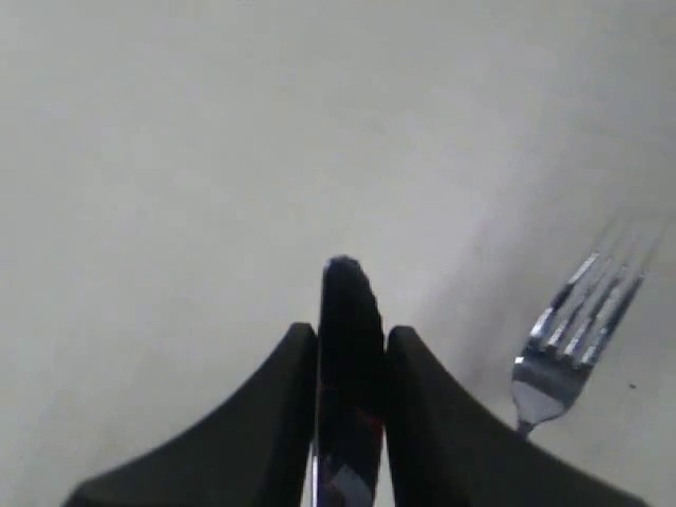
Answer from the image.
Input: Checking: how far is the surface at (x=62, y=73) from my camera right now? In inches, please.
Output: Roughly 12.1 in.
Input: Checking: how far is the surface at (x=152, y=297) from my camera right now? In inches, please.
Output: Roughly 10.6 in.
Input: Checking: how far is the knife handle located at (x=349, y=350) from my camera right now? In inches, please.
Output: Roughly 4.0 in.
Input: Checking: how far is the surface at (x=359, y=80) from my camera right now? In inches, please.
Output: Roughly 9.8 in.
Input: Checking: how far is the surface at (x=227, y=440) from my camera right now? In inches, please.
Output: Roughly 2.7 in.
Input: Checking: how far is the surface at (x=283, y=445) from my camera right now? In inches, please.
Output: Roughly 2.8 in.
